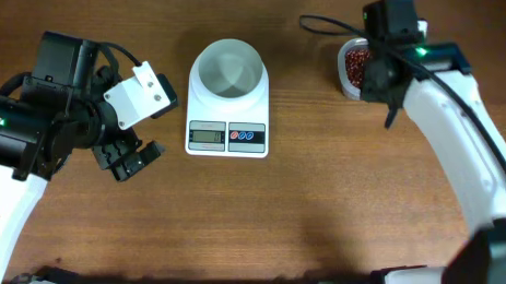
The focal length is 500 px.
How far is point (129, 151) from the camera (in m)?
0.59
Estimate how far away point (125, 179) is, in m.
0.62
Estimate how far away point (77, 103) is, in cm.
55.4
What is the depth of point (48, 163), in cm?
46.8
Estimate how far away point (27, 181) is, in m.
0.43
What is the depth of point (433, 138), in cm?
52.3
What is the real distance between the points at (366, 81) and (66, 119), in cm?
46.4
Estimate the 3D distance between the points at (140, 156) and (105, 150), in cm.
4.4
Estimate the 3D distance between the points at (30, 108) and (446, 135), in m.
0.41
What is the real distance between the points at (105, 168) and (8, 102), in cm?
18.3
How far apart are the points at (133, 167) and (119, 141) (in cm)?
3.9
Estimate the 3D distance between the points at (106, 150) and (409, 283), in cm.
40.7
